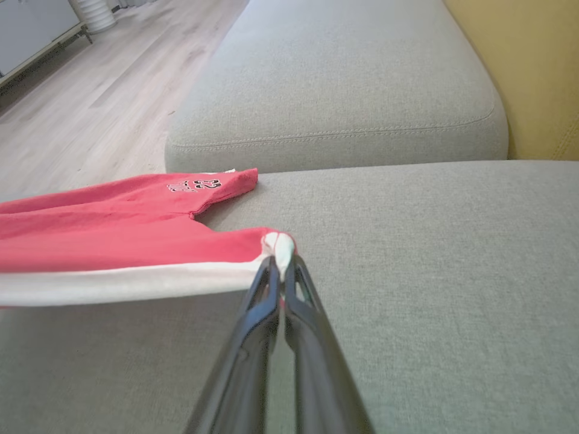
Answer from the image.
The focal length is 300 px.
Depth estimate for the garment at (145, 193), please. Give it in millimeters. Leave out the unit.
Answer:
295
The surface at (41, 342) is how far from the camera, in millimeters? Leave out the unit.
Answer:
228
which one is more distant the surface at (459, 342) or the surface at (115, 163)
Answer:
surface at (115, 163)
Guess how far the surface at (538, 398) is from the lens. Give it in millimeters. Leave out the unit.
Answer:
161
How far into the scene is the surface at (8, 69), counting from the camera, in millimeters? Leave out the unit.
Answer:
1797
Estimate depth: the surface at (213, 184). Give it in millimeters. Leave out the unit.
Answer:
313
